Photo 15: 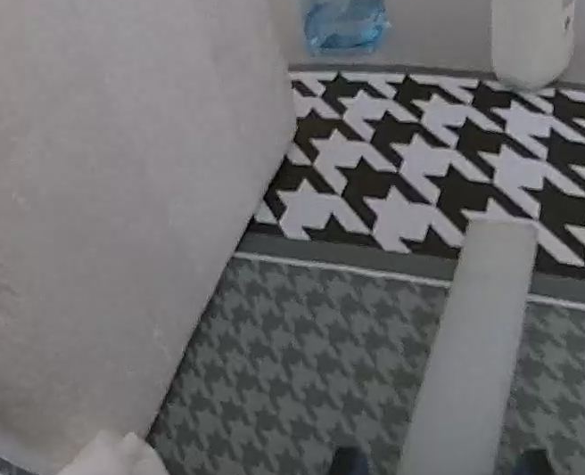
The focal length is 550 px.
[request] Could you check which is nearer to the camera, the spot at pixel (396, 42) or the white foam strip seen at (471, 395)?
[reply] the white foam strip seen at (471, 395)
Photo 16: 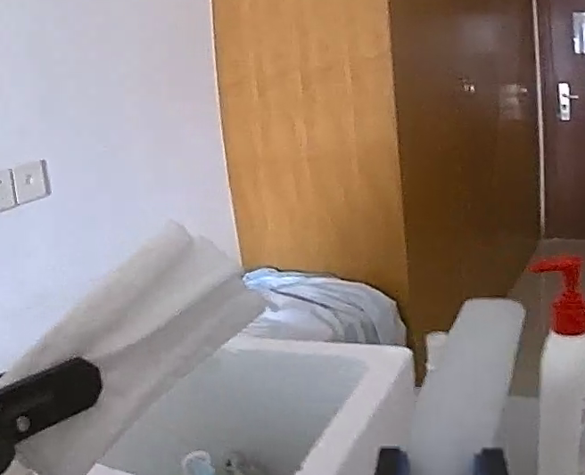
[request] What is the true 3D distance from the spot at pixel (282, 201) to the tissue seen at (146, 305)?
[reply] ~57.8 inches
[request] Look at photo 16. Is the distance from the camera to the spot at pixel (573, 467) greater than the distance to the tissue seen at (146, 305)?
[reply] yep
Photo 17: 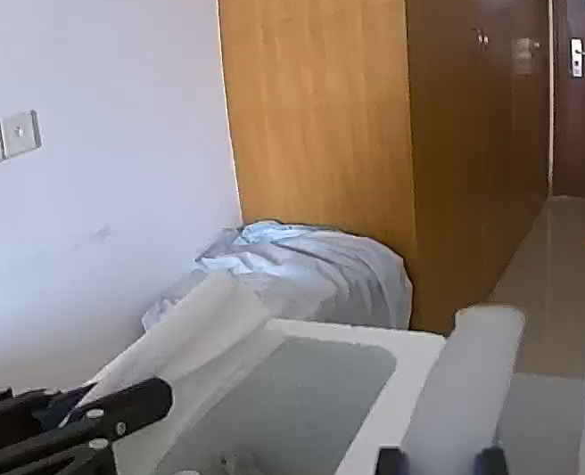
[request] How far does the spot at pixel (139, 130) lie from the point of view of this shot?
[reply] Maybe 54.0 inches.
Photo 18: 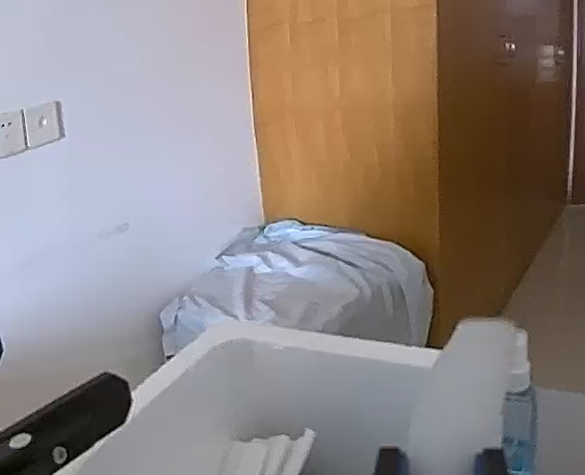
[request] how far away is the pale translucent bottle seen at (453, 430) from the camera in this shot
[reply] About 4.7 inches from the camera.
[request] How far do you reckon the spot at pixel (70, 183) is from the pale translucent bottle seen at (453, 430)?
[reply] I get 47.0 inches.
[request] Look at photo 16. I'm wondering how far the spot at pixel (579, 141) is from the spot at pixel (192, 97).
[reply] 110.5 inches
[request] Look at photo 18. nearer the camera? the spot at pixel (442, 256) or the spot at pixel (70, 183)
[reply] The spot at pixel (70, 183) is closer.
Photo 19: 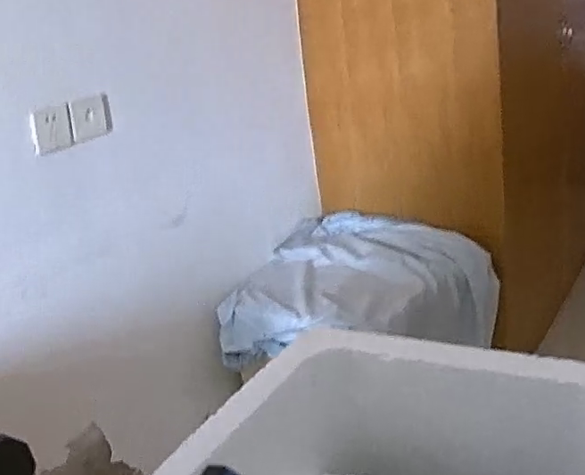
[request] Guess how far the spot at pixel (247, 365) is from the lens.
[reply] About 51.2 inches.
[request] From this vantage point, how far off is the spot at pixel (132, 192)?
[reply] The camera is 46.5 inches from the spot at pixel (132, 192).
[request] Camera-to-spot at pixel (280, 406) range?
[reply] The depth is 9.6 inches.
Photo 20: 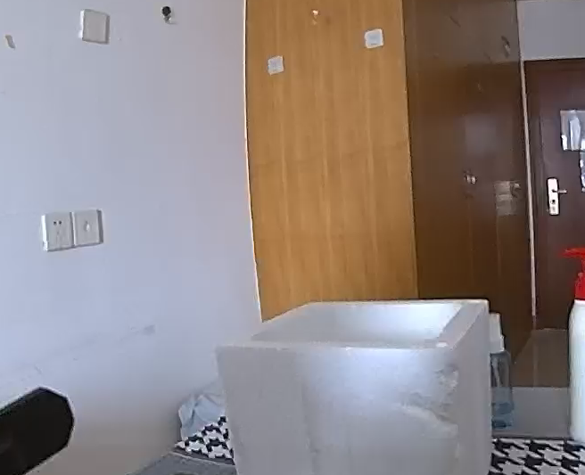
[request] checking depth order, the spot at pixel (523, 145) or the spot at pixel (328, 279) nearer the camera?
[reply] I'd say the spot at pixel (328, 279).
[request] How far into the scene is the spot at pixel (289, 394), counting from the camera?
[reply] 14.4 inches.
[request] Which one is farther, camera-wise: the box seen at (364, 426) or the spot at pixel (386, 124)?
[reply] Probably the spot at pixel (386, 124).
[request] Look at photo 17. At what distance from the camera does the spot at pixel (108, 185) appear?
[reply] Somewhere near 51.5 inches.
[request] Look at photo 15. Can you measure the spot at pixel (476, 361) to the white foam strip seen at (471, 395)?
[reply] The distance is about 0.4 inches.
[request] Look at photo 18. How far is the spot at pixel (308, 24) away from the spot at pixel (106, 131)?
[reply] About 24.2 inches, straight-line.
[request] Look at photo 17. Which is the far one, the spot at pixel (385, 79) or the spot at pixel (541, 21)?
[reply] The spot at pixel (541, 21) lies farther out.
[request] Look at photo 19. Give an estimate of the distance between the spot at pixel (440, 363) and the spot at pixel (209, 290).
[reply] roughly 46.3 inches
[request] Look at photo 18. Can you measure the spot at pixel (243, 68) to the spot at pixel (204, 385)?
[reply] Roughly 55.8 inches.
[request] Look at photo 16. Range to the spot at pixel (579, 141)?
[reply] The spot at pixel (579, 141) sits about 130.3 inches away.
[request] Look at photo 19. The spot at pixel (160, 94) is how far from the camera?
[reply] Around 47.6 inches.
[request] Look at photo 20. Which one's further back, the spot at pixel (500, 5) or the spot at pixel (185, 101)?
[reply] My answer is the spot at pixel (500, 5).
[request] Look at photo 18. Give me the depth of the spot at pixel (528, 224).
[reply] I'd estimate 93.1 inches.
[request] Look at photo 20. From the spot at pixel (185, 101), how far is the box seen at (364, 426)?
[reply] ~57.3 inches
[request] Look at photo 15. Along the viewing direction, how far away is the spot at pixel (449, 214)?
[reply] It's about 7.1 inches away.
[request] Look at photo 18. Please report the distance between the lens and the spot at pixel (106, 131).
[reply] Somewhere near 48.4 inches.
